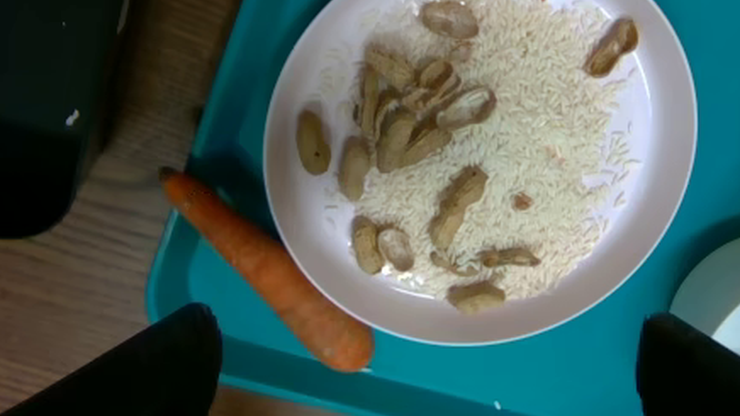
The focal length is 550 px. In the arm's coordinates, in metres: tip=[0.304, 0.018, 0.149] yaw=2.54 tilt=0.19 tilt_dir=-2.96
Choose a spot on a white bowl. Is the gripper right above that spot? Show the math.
White bowl: pixel (416, 316)
Where the gripper would land: (381, 114)
Error right in the image ≈ 0.014 m
Error up in the image ≈ -0.100 m
Image right, in the arm's axes = (cos(yaw), sin(yaw)) = (cos(2.54), sin(2.54)) = (-0.824, 0.566)
Image up, in the arm's axes = (-sin(yaw), cos(yaw)) = (-0.566, -0.824)
Move = error right × image right + error up × image up = 0.014 × (-0.824, 0.566) + (-0.100) × (-0.566, -0.824) = (0.045, 0.090) m
Goal = tip + move = (0.304, 0.018) + (0.045, 0.090) = (0.349, 0.108) m
Length of the move = √(0.045² + 0.090²) = 0.101 m
Lined up (within 0.02 m)? 0.101 ≥ 0.02, so no
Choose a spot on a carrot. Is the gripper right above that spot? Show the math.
Carrot: pixel (336, 338)
Where the gripper would land: (381, 114)
Error right in the image ≈ -0.023 m
Error up in the image ≈ -0.099 m
Image right, in the arm's axes = (cos(yaw), sin(yaw)) = (cos(2.54), sin(2.54)) = (-0.824, 0.566)
Image up, in the arm's axes = (-sin(yaw), cos(yaw)) = (-0.566, -0.824)
Move = error right × image right + error up × image up = -0.023 × (-0.824, 0.566) + (-0.099) × (-0.566, -0.824) = (0.075, 0.069) m
Goal = tip + move = (0.304, 0.018) + (0.075, 0.069) = (0.379, 0.087) m
Length of the move = √(0.075² + 0.069²) = 0.102 m
Lined up (within 0.02 m)? 0.102 ≥ 0.02, so no
